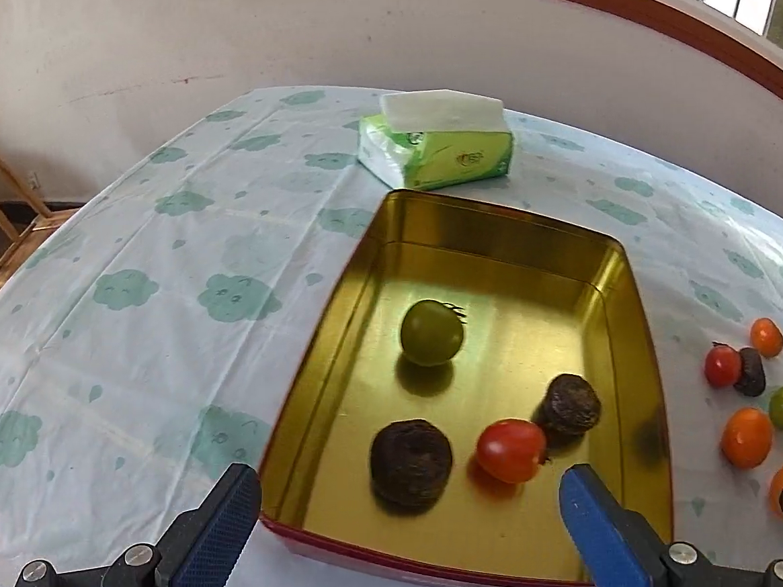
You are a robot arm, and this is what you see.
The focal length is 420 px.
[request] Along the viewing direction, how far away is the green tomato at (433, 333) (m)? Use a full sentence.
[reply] The estimated depth of the green tomato at (433, 333) from the camera is 0.224 metres.
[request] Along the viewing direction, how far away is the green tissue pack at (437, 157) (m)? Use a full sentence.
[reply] The estimated depth of the green tissue pack at (437, 157) from the camera is 0.344 metres.
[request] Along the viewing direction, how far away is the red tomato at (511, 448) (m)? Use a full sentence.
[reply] The estimated depth of the red tomato at (511, 448) from the camera is 0.186 metres.
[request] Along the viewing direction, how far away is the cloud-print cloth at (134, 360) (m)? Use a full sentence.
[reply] The estimated depth of the cloud-print cloth at (134, 360) from the camera is 0.230 metres.
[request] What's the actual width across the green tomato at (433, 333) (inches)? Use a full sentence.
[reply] The green tomato at (433, 333) is approximately 1.4 inches in width.
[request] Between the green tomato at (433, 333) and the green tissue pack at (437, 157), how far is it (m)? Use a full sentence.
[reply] The green tissue pack at (437, 157) and the green tomato at (433, 333) are 0.206 metres apart.
